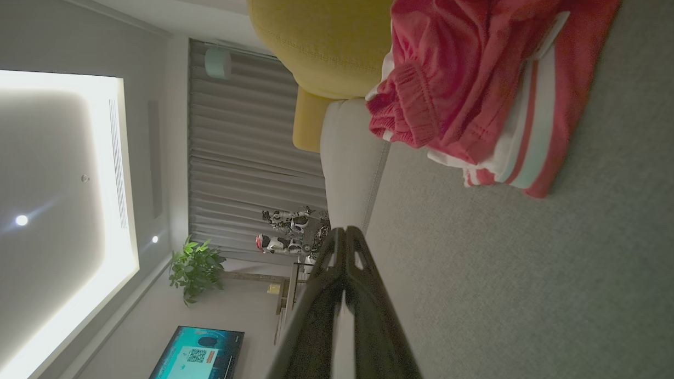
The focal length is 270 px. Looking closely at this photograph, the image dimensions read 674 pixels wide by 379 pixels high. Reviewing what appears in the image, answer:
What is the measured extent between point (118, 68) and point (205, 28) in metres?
1.062

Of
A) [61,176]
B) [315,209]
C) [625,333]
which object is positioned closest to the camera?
[625,333]

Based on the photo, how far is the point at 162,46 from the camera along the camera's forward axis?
3.487 metres

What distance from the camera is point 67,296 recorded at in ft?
7.072

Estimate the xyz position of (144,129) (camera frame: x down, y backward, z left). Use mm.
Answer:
(-711, -3298, 2298)

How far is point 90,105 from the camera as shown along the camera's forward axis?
2295mm

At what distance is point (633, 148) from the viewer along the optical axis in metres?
0.110

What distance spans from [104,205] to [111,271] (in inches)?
28.41

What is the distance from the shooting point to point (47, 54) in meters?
1.990

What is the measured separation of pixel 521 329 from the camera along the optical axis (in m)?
0.144

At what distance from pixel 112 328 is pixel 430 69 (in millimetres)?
3864

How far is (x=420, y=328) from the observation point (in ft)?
0.772

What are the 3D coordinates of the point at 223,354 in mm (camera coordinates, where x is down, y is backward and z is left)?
(1673, -2596, 1155)

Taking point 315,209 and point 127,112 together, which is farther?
point 315,209

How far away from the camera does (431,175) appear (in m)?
0.266

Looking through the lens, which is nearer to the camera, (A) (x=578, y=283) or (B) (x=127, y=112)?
(A) (x=578, y=283)

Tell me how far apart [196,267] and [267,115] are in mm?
2193

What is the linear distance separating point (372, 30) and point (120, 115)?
299.6cm

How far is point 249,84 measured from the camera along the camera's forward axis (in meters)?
3.644

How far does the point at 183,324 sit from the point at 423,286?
3.545 metres

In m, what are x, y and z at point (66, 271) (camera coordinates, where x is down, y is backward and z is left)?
(0.684, -2.165, 2.269)

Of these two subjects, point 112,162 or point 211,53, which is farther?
point 211,53

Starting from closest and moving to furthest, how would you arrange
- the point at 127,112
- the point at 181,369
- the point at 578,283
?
the point at 578,283 < the point at 181,369 < the point at 127,112
